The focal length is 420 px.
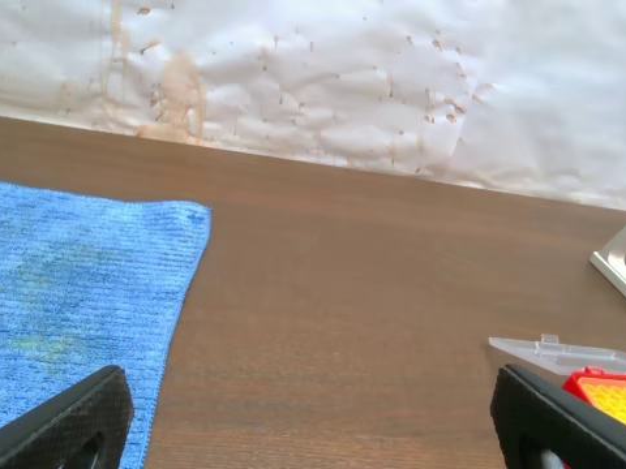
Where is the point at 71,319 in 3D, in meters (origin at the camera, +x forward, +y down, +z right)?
(0.292, 0.060, -0.171)

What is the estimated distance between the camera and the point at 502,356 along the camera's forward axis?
1.163 feet

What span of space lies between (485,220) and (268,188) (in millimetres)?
289

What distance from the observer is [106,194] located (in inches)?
17.26

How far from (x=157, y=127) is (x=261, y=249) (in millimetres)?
281

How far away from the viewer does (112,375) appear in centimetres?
9.2

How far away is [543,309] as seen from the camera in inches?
16.50

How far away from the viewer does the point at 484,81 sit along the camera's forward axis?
1.887 ft

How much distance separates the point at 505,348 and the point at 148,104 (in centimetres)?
50.8

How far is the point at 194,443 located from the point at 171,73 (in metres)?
0.460

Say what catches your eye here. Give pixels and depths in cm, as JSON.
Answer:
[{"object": "cloth", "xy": [24, 300], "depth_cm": 29.7}]

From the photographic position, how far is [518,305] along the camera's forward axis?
41.8 centimetres

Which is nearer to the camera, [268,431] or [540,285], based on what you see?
[268,431]

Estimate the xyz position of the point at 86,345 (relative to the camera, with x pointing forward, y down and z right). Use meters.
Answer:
(0.276, 0.074, -0.151)

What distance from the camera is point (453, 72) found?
565 mm

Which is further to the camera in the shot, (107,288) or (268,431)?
(107,288)

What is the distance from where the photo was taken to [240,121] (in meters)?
0.580
